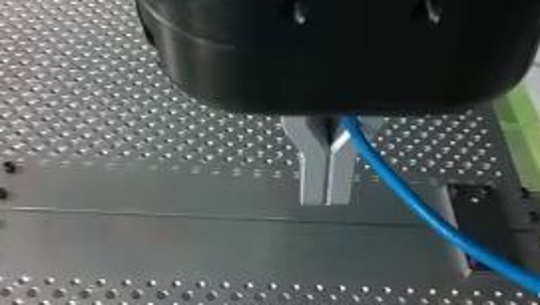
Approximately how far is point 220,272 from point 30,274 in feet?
0.50

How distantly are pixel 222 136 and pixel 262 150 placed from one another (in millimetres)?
44

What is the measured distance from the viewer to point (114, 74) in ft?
2.17

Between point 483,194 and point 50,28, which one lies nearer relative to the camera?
point 483,194

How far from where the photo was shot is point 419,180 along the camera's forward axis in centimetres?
60.7

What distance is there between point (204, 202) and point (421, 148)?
24.0cm

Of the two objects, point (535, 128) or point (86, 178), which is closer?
point (86, 178)

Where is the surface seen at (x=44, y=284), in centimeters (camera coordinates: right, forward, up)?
(-18.0, 48.8, -10.5)

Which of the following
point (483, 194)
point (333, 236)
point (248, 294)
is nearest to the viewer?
point (248, 294)

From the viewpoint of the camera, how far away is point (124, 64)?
26.45 inches

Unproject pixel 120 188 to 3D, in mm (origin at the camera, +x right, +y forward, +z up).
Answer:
(-137, 559, -33)

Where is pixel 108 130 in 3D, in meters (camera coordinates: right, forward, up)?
(-0.160, 0.605, 0.022)

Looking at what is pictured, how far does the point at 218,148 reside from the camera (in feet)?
1.99

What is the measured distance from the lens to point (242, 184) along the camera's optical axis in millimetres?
579

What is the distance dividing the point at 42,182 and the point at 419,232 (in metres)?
0.35

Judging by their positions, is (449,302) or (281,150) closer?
(449,302)

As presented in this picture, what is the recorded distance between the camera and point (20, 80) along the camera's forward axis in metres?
0.64

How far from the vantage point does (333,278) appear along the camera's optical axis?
52.1cm

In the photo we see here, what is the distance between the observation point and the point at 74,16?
0.72 m

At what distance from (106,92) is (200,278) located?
0.24 metres

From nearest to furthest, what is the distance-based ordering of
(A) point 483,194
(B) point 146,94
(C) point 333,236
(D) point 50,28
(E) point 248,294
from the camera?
(E) point 248,294 < (C) point 333,236 < (A) point 483,194 < (B) point 146,94 < (D) point 50,28

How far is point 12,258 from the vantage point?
1.641ft

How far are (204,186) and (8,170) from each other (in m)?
0.18
